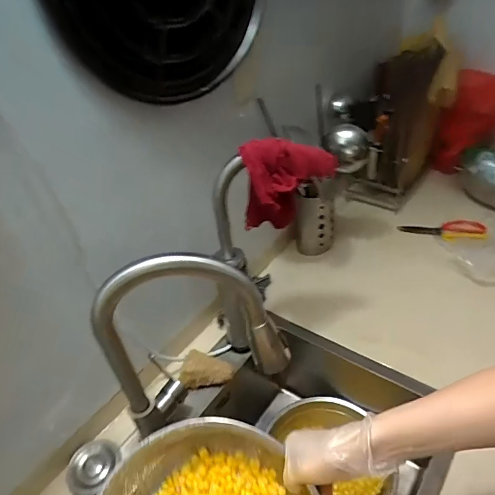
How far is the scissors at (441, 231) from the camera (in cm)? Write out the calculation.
Opposite edges: (398, 229), (487, 229)
Actual span across the view ≈ 22.3 cm
Span in the image = 487 - 398 = 89 px
Focal length ≈ 420 px
Distance = focal length × actual span / span in the image = 420 × 22.3 / 89 = 105.2 cm
